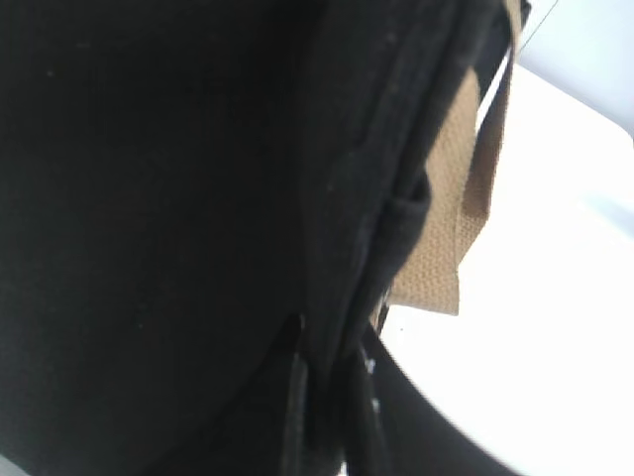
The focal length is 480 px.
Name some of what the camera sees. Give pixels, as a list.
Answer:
- bag [150,198]
- tan handle strap [441,258]

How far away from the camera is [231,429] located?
7.2cm

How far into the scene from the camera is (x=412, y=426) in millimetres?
73

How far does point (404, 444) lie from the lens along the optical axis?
0.225 ft

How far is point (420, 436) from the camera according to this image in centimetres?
7.1

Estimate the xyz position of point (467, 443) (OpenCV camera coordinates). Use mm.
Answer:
(21, 31, 70)

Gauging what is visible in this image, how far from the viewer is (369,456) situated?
66mm

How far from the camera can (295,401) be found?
8.3cm

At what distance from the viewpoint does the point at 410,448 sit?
0.067 metres

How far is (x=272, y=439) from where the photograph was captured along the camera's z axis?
2.74 inches

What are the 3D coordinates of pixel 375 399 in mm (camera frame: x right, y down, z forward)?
(9, 29, 81)

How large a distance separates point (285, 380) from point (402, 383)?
0.021 m
